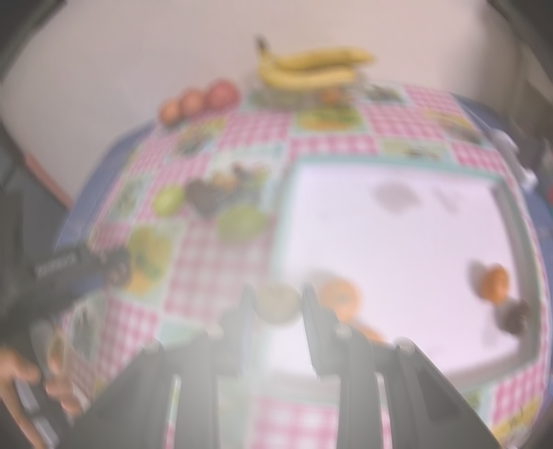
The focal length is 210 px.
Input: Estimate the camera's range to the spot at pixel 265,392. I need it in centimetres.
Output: 12.4
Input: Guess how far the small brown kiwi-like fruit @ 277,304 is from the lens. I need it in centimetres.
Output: 10.4
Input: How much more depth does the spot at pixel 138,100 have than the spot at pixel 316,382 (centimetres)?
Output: 30.9
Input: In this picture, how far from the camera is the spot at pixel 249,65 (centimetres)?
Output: 37.8
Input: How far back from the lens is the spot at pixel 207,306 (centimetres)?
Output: 19.8
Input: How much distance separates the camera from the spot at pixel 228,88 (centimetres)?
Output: 36.7
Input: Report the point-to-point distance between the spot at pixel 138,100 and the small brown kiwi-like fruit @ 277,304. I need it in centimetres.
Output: 71.3
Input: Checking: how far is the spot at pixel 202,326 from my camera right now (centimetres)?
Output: 18.8
